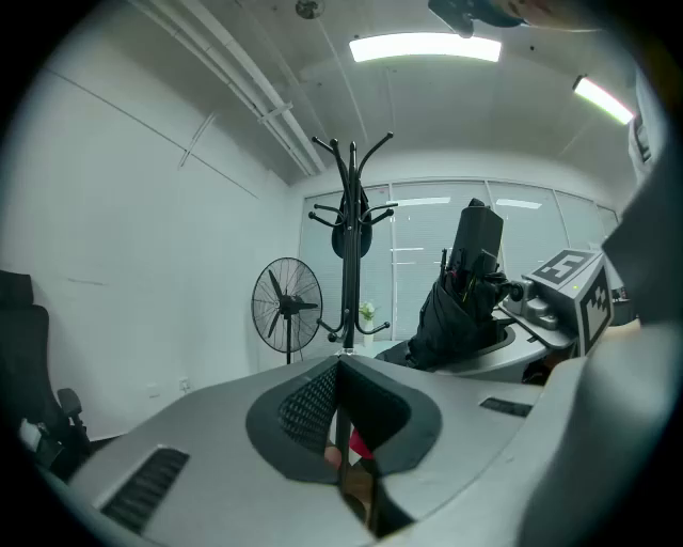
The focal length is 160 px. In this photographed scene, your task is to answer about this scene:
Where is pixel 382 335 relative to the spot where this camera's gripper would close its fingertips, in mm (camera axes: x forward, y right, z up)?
(1367, 392, -555)

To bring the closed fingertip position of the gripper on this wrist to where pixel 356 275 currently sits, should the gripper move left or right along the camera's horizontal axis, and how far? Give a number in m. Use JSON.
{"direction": "right", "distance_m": 0.039}

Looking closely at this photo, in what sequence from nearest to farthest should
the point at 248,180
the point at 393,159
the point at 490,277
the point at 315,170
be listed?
the point at 490,277
the point at 248,180
the point at 393,159
the point at 315,170

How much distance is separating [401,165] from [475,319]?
85.45 inches

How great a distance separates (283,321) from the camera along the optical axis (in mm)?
1324

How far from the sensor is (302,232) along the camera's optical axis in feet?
6.393

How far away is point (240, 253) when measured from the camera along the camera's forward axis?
145.4cm

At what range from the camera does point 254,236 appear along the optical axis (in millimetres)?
1613

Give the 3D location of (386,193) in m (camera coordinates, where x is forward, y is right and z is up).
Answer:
(1.670, 0.512, 0.896)

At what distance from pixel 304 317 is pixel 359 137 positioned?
2493mm

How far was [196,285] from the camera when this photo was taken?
3.387 feet

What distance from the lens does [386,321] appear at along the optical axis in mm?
1483

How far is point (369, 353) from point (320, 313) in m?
0.459

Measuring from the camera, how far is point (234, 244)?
1381 mm

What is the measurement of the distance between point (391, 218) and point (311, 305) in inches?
47.29

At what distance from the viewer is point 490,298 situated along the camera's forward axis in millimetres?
88

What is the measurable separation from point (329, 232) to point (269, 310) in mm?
1065

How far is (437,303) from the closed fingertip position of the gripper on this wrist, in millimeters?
71

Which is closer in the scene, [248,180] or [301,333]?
[301,333]

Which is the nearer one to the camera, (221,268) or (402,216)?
(221,268)

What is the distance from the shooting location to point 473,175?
1.382 meters

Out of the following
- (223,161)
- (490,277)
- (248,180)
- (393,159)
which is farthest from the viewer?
(393,159)

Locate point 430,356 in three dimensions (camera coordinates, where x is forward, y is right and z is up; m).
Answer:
(0.107, 0.069, -0.064)

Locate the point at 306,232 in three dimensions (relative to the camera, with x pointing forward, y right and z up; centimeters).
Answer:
(192.8, -42.6, 50.7)

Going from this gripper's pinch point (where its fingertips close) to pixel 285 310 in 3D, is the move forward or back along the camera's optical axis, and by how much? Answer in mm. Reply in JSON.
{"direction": "forward", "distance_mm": 1184}

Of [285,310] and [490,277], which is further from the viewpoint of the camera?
[285,310]

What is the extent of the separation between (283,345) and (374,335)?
0.851 meters
